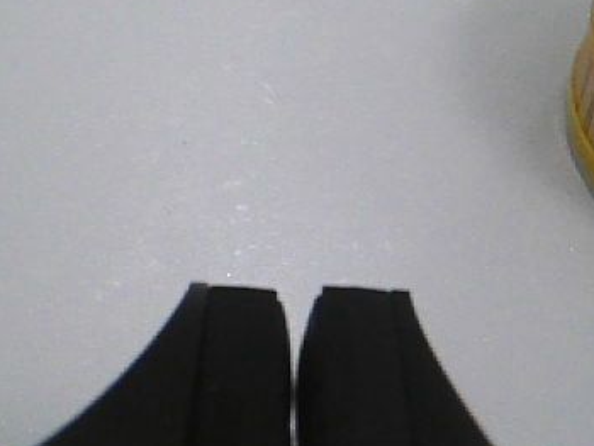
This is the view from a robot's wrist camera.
For this image, determine the depth of pixel column 401, row 267. Tell me briefly.
Answer: That's 15.2 inches.
I want the one farther from the camera, pixel column 201, row 63 or pixel column 447, row 287. Tell me briefly.
Answer: Pixel column 201, row 63 is the farther one.
which of pixel column 116, row 294 and pixel column 353, row 316 does the camera see from farther away
Tell me briefly.
Answer: Farther: pixel column 116, row 294
Tell me the distance from the camera to pixel column 506, row 173. Tell me briefly.
Answer: Pixel column 506, row 173 sits about 16.6 inches away.
Range to pixel column 431, row 180? Tell me briefly.
Answer: Estimated at 16.5 inches.
